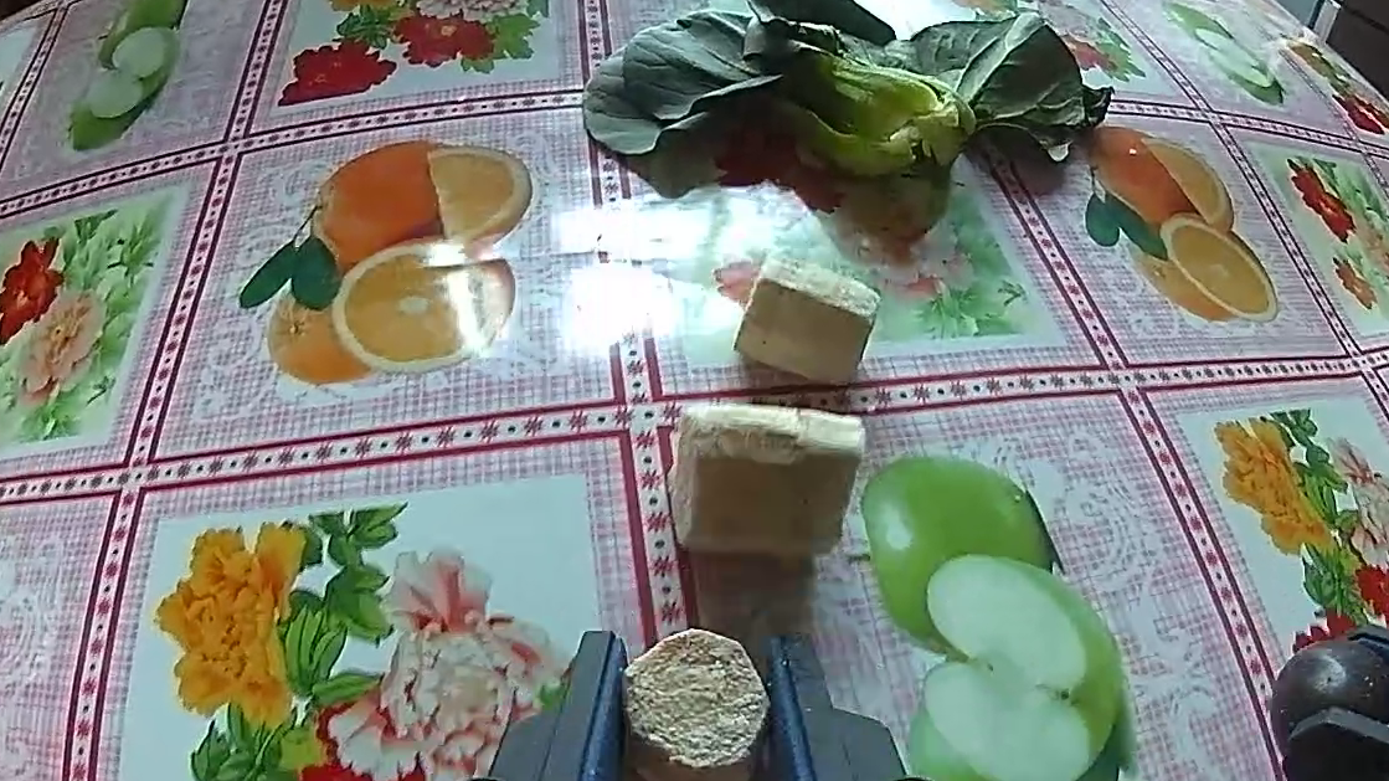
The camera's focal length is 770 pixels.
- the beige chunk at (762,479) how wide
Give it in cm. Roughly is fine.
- Roughly 3 centimeters.
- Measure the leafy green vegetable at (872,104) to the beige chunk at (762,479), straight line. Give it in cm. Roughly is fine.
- They're about 13 centimeters apart.
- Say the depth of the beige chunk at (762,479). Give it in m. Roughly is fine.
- Maybe 0.12 meters.
